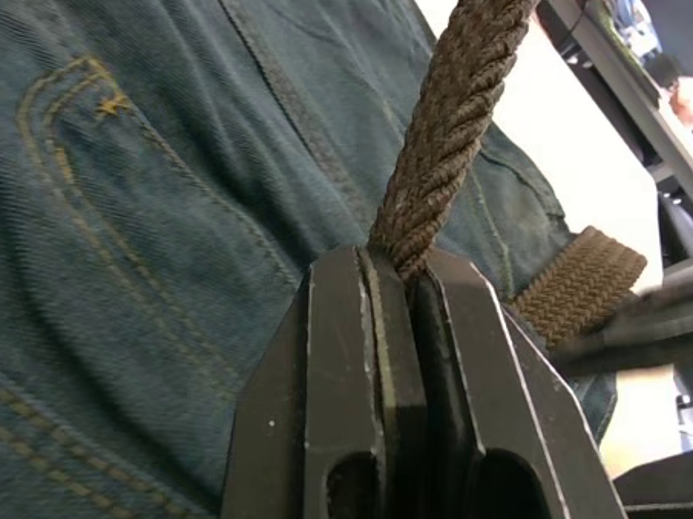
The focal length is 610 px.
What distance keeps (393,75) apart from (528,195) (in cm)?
9.8

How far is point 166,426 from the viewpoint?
0.134 meters

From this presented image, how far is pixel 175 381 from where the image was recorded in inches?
5.55

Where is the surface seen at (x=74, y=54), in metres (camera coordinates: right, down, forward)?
(-0.072, -0.054, 0.159)

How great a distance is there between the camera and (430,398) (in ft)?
0.211

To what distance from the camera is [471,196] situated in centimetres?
28.7

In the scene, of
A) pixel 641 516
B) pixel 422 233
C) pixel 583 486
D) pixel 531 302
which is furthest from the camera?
pixel 531 302

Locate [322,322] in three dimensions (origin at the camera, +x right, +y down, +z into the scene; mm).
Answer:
(-3, 7, 68)

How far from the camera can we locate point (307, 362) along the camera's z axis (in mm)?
63

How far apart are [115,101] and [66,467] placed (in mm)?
92

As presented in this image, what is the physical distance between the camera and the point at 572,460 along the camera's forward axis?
0.188 feet

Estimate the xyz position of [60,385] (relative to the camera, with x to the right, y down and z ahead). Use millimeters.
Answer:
(-59, 26, 125)

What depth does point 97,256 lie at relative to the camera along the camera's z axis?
140 mm

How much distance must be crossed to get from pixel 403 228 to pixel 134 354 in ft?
0.269

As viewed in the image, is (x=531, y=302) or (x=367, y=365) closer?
(x=367, y=365)

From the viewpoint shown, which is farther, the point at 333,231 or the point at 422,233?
the point at 333,231

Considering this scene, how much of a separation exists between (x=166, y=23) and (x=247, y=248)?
0.264 feet

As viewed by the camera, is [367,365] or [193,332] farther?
[193,332]

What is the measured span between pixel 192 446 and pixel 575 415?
0.320 feet

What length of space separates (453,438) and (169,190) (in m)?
0.119

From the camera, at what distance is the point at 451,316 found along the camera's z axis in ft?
0.225

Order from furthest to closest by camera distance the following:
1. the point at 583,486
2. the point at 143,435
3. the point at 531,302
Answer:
1. the point at 531,302
2. the point at 143,435
3. the point at 583,486

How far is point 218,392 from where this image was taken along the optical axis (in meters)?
0.146
